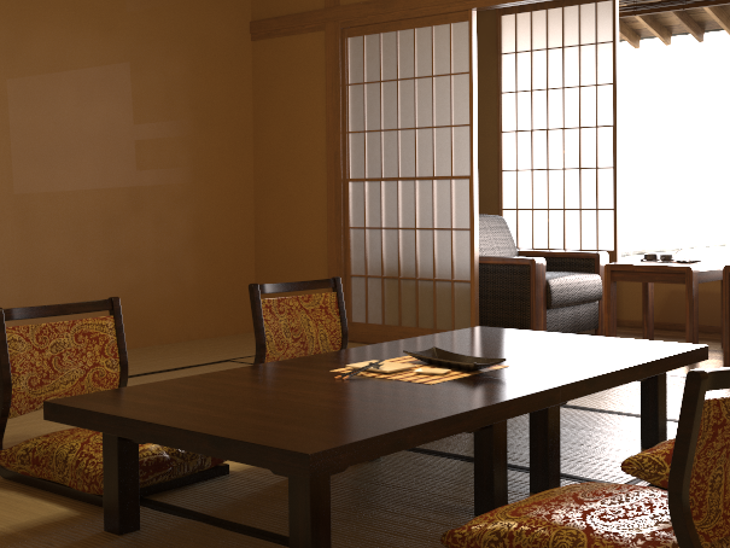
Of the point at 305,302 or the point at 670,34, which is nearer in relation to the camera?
the point at 305,302

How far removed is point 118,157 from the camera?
251 inches

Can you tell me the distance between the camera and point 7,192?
5.86m

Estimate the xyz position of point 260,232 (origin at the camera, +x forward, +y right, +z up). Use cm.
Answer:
(715, -70, 28)

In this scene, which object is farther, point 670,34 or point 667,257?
point 670,34

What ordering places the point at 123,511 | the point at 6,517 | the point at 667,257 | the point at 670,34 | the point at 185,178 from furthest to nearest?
the point at 670,34, the point at 185,178, the point at 667,257, the point at 6,517, the point at 123,511

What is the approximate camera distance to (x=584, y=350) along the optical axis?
3656mm

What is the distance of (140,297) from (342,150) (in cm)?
151

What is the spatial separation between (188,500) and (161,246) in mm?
3571

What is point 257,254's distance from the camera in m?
7.18

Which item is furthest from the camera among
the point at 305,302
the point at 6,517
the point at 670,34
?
the point at 670,34

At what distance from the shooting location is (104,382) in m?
3.80

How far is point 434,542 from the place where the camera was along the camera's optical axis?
2.78 meters

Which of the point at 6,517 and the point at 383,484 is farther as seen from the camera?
the point at 383,484

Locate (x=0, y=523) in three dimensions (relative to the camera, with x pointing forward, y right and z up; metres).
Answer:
(3.04, -1.00, -0.69)

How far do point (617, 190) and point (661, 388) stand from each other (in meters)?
3.71

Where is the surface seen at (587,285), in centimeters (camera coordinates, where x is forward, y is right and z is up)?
(652, 136, -7)

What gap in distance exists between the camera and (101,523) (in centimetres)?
302

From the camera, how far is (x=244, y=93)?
7.07m

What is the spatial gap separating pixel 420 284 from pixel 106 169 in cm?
371

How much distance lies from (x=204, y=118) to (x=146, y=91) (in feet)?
1.53

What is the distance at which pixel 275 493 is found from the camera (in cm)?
329

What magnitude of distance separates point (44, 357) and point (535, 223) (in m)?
9.23
